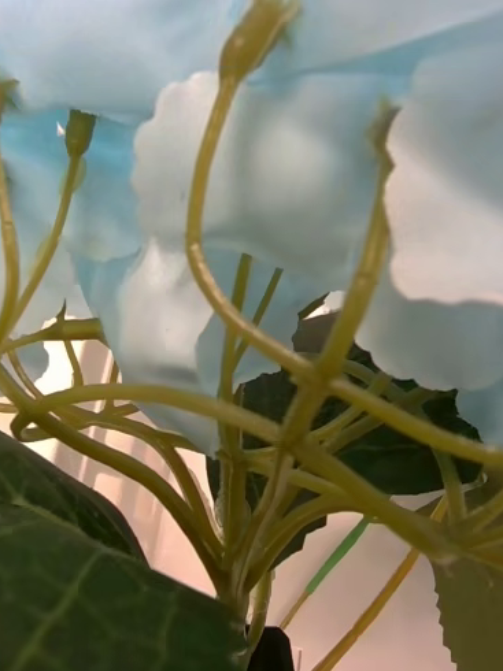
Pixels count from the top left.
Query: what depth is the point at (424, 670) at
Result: Roughly 22.6 cm.
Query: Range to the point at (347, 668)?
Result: Roughly 22.9 cm.
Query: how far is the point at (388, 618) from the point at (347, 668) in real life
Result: Roughly 2.9 cm.
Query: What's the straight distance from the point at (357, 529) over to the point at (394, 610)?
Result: Roughly 3.8 cm.
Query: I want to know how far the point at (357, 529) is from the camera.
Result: Roughly 25.0 cm.
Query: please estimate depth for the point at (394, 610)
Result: Roughly 23.7 cm.
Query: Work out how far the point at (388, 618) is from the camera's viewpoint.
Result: Roughly 23.5 cm.
